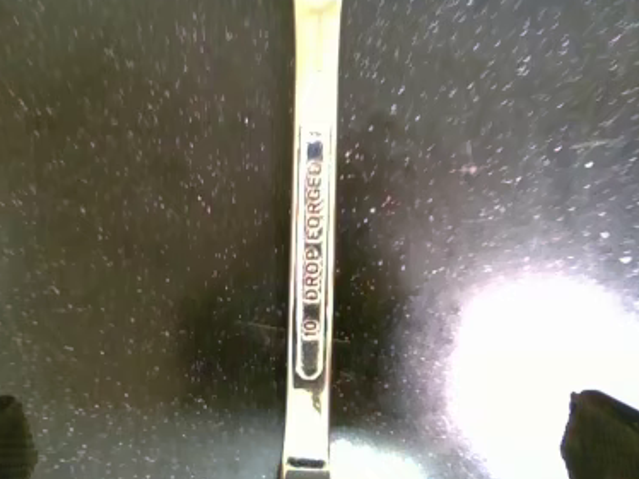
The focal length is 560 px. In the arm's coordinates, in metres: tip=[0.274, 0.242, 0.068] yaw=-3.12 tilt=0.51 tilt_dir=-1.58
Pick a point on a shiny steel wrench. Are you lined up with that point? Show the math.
Shiny steel wrench: pixel (308, 455)
Where the gripper would land: (294, 367)
Error right in the image ≈ 0.004 m
Error up in the image ≈ -0.024 m
Image right, in the arm's axes = (cos(yaw), sin(yaw)) = (cos(-3.12), sin(-3.12)) = (-1.000, -0.022)
Image up, in the arm's axes = (-sin(yaw), cos(yaw)) = (0.022, -1.000)
Move = error right × image right + error up × image up = 0.004 × (-1.000, -0.022) + (-0.024) × (0.022, -1.000) = (-0.005, 0.024) m
Goal = tip + move = (0.274, 0.242) + (-0.005, 0.024) = (0.269, 0.266) m
Length of the move = √((-0.005)² + 0.024²) = 0.025 m
Lined up (within 0.02 m)? 0.025 ≥ 0.02, so no
